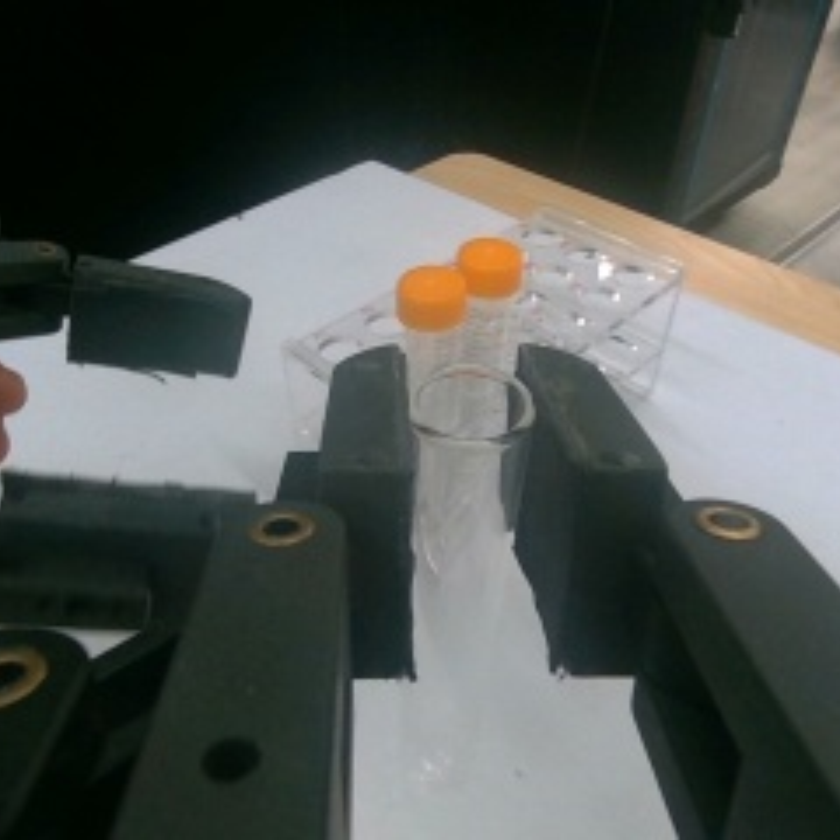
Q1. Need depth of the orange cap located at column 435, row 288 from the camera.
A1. 22.4 centimetres.

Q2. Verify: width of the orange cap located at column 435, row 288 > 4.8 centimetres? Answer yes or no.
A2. No.

